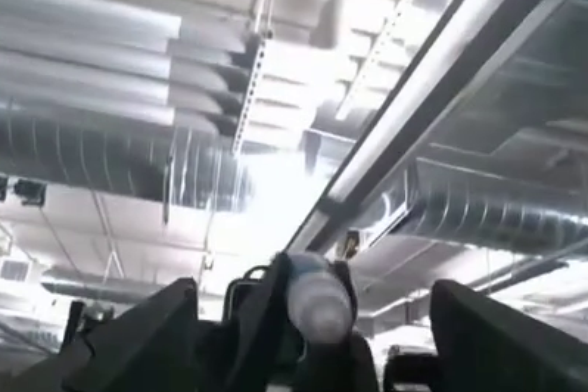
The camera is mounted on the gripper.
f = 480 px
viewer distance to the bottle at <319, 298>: 0.138 m
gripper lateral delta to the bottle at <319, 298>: 0.006 m to the right
